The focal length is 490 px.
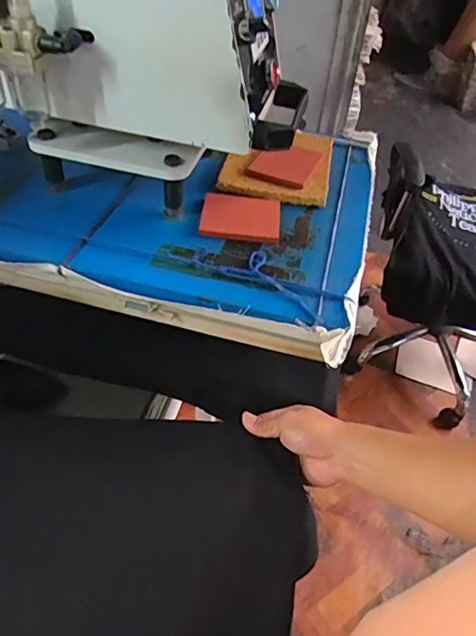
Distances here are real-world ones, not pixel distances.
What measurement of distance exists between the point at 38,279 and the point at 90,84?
0.677 ft

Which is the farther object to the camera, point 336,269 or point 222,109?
point 336,269

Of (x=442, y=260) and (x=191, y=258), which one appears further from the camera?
(x=442, y=260)

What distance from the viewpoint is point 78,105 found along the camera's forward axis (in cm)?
51.1

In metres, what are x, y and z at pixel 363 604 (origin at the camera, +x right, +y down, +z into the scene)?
(0.313, 0.711, 1.220)

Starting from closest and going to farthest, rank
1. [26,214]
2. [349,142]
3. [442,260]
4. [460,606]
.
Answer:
[460,606], [26,214], [349,142], [442,260]

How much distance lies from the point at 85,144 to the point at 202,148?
0.135 meters

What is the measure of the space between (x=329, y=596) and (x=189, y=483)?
0.955 metres

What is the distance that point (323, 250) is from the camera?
0.552m

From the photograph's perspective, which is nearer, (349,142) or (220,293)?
(220,293)

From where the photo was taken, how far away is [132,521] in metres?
0.456

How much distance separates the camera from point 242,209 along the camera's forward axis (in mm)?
589

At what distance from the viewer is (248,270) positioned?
0.514 metres

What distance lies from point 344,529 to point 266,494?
38.66 inches

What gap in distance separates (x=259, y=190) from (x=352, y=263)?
0.524ft

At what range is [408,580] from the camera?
129.8 cm

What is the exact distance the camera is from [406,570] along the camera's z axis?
1309 millimetres

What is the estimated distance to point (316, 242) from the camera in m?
0.565

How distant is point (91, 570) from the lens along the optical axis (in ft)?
1.393

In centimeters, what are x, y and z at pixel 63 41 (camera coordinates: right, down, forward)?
(-15.5, -24.6, 43.7)

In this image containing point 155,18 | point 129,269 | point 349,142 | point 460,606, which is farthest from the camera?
point 349,142

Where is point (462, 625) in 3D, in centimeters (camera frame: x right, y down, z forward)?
(13.2, 18.0, 28.8)

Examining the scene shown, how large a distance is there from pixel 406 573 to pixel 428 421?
1.795ft
